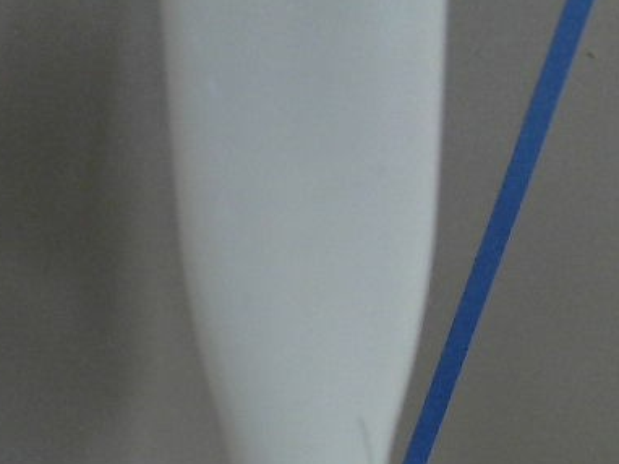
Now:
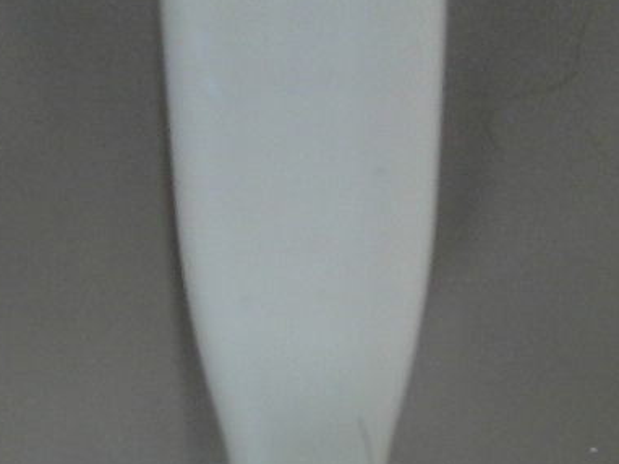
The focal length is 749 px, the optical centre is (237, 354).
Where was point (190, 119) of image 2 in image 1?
moved
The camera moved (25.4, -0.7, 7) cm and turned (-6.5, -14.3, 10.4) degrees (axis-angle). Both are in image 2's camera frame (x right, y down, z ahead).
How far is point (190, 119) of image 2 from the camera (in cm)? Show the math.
Match in image 1: it moved, so can't triangulate
Depth by eye ~ 13.5 cm
